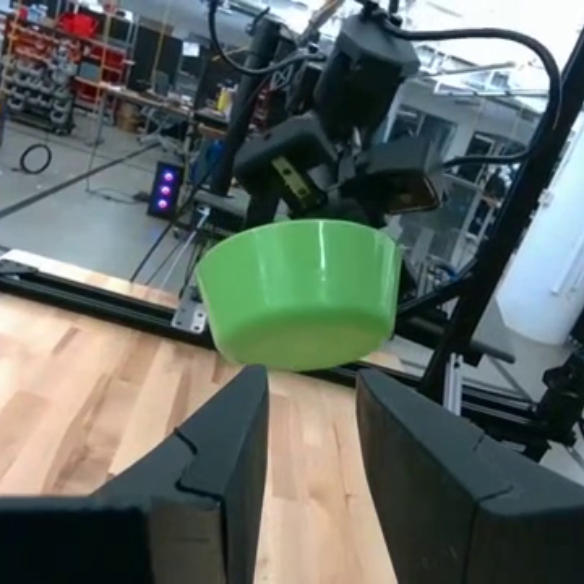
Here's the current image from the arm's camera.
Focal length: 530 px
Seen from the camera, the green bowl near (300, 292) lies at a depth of 8.3 inches.
